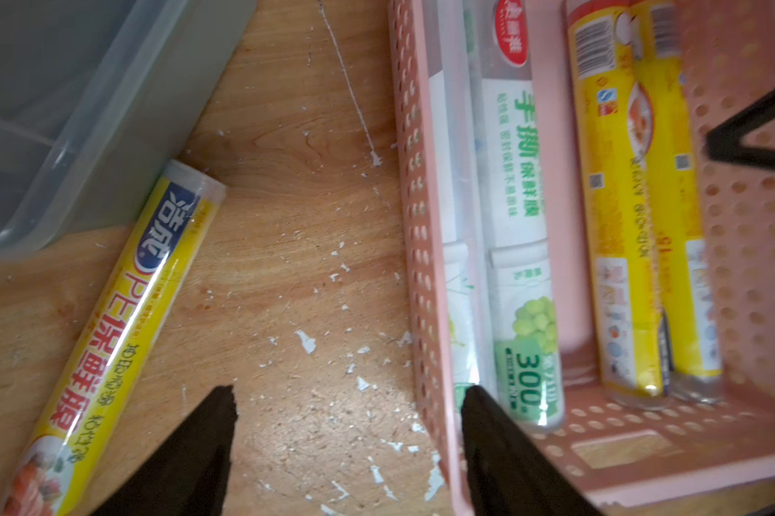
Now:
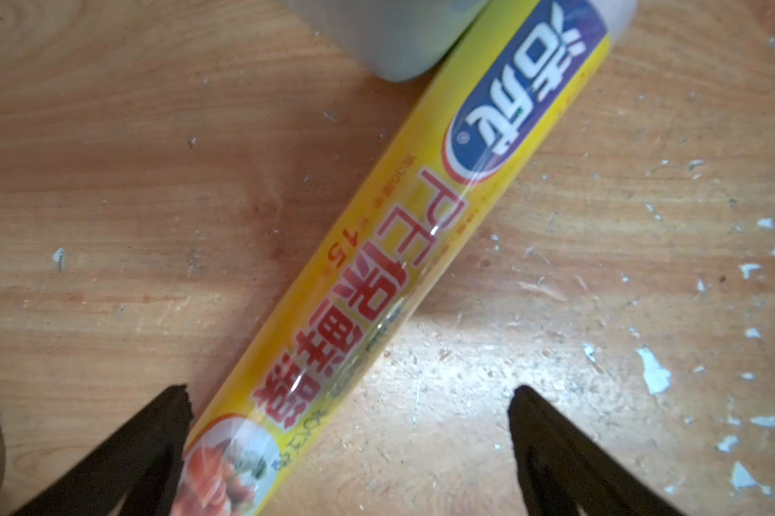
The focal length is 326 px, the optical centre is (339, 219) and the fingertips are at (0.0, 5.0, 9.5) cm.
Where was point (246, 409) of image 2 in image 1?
[45, 430]
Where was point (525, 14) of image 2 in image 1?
[161, 197]
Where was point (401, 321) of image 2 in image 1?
[142, 351]
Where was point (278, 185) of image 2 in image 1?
[73, 292]
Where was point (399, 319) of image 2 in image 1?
[137, 350]
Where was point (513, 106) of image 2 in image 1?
[162, 236]
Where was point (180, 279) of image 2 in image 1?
[7, 371]
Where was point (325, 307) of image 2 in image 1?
[85, 354]
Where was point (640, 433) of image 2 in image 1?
[310, 378]
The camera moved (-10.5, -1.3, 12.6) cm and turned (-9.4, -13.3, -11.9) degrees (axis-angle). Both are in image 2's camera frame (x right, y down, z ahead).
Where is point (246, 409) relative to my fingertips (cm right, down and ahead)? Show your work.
Same point in image 1: (45, 430)
Lens distortion: small, but non-square pixels can throw off triangulation
Depth ≈ 10.9 cm
Right of the camera ≈ -3.1 cm
Down from the camera ≈ 6.0 cm
Offset = (right, down, depth) - fingertips = (-3.1, 6.0, 10.9) - (0.0, 5.0, 9.5) = (-3.1, 1.0, 1.4) cm
Would the fingertips close on that exact spot? maybe
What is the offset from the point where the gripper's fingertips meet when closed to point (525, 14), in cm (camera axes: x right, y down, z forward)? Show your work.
Same point in image 1: (161, 197)
Lens distortion: small
With the camera's turn undone = (161, 197) rotated by (9.4, 13.3, 11.9) degrees = (258, 120)
Shift in x = 258 - 525 = -267 px
Pixels from centre = 258 - 339 = -81 px
Depth = (focal length * move right - pixels from centre * move ahead) / shift = (326 * (-10.5) - (-81) * 12.6) / (-267) = (-3423 - (-1020.6)) / (-267) = -2402.4 / (-267) = 9.0 cm
Right of the camera ≈ 5.1 cm
Down from the camera ≈ -5.3 cm
Offset = (right, down, depth) - fingertips = (5.1, -5.3, 9.0) - (0.0, 5.0, 9.5) = (5.1, -10.3, -0.5) cm
Would the fingertips close on that exact spot? no
